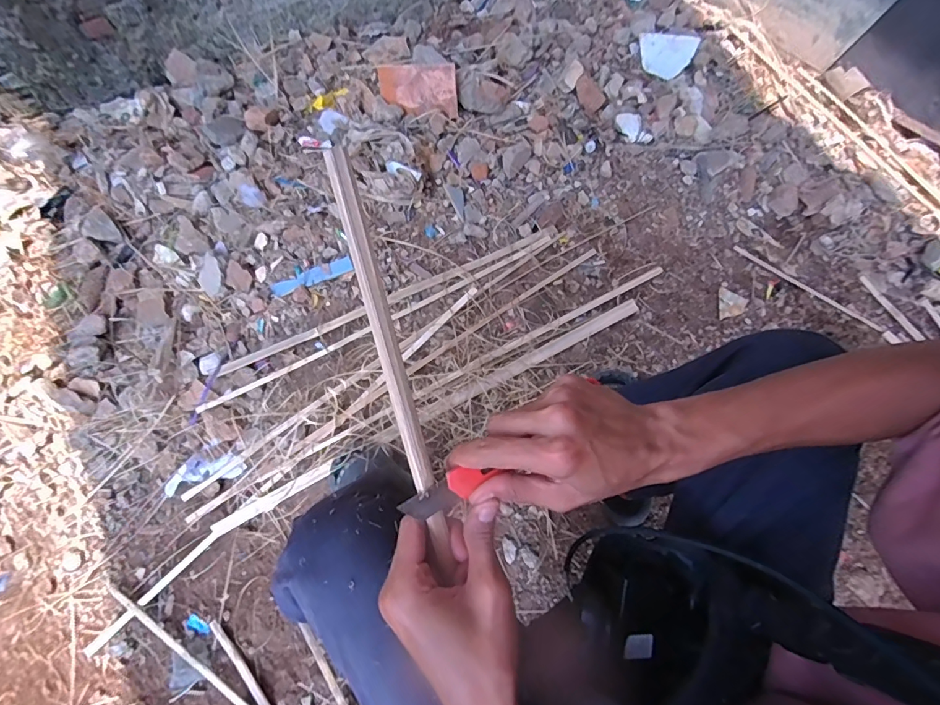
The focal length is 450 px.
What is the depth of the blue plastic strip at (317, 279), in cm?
107.2
